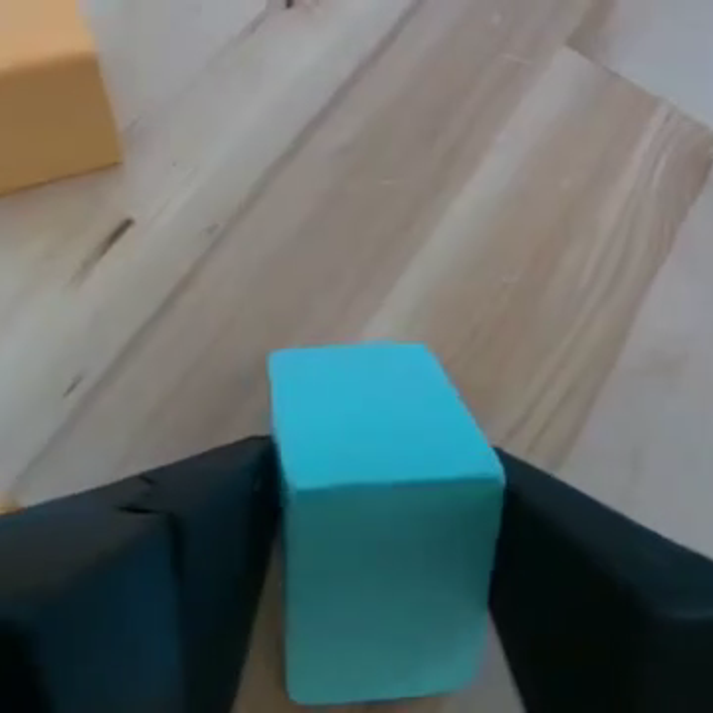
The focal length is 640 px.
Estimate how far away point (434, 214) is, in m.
0.131
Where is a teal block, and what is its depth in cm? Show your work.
Location: (377, 519)
Edges: (284, 527), (500, 515)
Span in pixels = √((500 - 284)² + (527 - 515)²) = 216 px
True span ≈ 2.9 cm
Distance = focal length · true span / span in pixels = 640 · 2.9 / 216 = 8.6 cm
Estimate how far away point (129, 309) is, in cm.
11.8
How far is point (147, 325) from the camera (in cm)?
11.8
